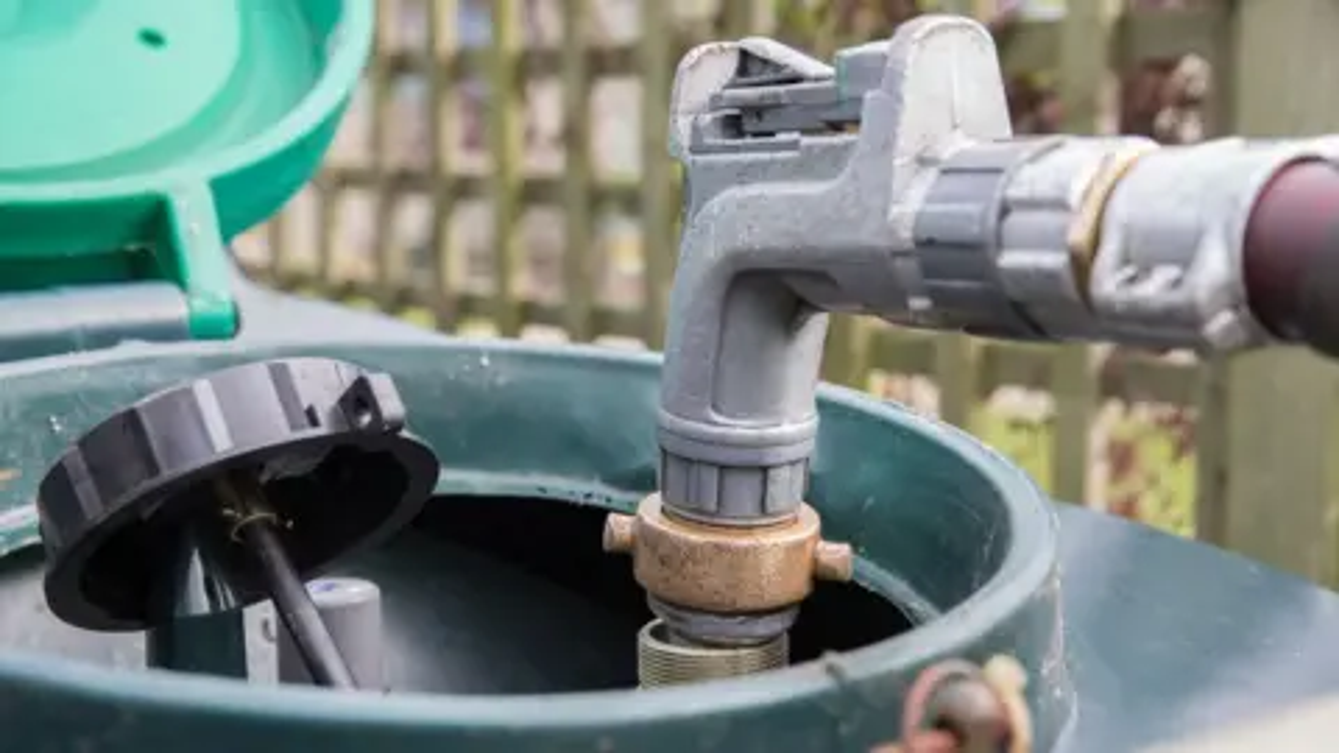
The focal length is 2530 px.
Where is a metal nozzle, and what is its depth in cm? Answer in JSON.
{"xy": [701, 659], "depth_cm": 100.3}
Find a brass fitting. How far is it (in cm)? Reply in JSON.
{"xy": [726, 559], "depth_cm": 99.0}
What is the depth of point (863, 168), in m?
0.886
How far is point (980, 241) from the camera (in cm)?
83.7
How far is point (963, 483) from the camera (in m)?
1.067
